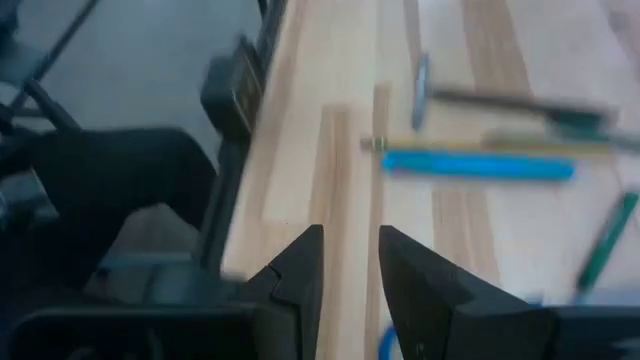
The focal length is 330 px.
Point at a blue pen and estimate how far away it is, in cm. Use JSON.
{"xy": [434, 163], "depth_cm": 23.5}
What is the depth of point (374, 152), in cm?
25.5
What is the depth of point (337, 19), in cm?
34.2
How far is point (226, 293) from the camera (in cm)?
20.3
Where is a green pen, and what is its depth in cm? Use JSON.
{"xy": [623, 210], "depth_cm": 21.4}
